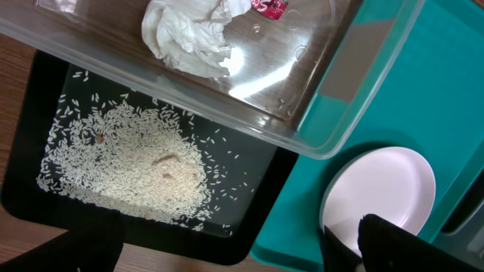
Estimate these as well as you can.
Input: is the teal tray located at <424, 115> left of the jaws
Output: no
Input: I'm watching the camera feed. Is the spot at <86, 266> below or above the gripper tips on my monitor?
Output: below
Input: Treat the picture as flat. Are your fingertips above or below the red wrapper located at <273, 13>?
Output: below
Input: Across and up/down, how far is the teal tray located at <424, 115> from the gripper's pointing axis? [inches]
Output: right by 10.0 inches, down by 2.0 inches
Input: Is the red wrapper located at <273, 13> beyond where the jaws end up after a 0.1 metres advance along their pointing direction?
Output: yes
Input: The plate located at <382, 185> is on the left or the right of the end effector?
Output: right
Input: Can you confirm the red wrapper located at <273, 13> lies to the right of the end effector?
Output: yes
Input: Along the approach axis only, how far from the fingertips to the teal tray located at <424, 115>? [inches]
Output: 9.8 inches
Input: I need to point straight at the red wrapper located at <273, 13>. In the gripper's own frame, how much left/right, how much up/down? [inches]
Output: right by 1.3 inches, up by 3.0 inches
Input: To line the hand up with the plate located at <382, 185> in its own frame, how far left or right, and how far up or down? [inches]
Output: right by 8.0 inches, down by 5.9 inches
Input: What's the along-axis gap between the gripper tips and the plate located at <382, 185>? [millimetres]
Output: 219 millimetres
